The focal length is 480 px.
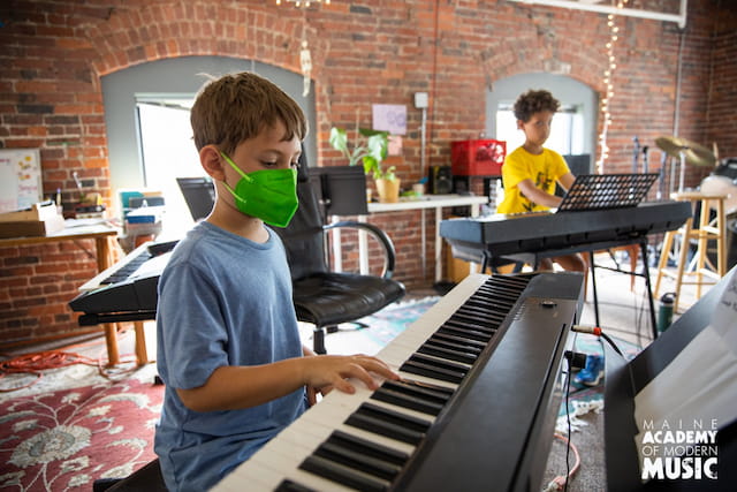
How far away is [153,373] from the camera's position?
274cm

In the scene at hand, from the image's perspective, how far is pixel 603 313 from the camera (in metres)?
3.61

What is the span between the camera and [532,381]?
706 mm

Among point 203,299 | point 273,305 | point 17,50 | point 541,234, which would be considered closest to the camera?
point 203,299

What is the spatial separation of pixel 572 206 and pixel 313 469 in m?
1.97

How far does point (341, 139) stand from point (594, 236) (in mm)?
2196

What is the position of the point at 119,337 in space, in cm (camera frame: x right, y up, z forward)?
(-177, -65, 341)

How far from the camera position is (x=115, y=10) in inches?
135

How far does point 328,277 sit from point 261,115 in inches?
61.9

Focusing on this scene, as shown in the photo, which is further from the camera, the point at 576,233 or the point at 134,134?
the point at 134,134

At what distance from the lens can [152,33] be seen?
11.6 feet

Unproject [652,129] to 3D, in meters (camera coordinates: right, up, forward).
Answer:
(3.59, 1.47, 6.08)

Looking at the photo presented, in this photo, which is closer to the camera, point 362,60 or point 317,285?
point 317,285

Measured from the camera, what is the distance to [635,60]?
5801 mm

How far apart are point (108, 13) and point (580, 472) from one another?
13.1 ft

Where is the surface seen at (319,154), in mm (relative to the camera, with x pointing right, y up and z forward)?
(-429, 797, 4211)

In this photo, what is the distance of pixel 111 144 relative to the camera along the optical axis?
11.7 ft

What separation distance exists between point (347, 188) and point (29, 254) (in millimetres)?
2307

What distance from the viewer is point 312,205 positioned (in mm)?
2508

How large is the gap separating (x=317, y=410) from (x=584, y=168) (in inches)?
197

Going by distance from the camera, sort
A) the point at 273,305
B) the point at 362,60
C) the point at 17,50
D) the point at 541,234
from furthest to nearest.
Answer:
the point at 362,60 > the point at 17,50 > the point at 541,234 > the point at 273,305

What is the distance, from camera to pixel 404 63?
14.6ft

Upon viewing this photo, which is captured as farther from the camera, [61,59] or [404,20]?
[404,20]
